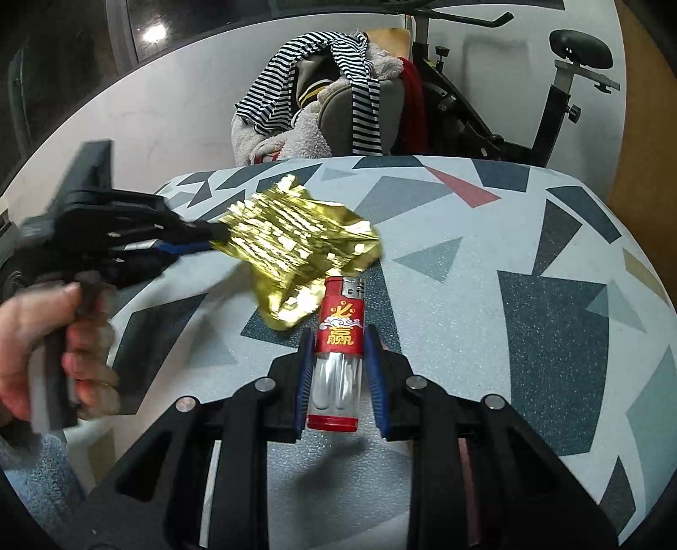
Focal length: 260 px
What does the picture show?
A gripper holds a small red and clear item above a patterned tabletop, with a crumpled shiny sheet, another hand-held gripper, and a pile of clothes and an exercise bike behind.
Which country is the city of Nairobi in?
Nairobi is in Kenya.
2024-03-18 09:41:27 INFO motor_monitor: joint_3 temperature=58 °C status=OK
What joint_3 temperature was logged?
The logged joint_3 temperature was 58 °C.
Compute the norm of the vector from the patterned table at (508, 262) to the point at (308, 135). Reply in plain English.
The distance is about 0.512 metres.
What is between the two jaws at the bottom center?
A red and clear lighter
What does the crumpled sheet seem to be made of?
Shiny metallic foil
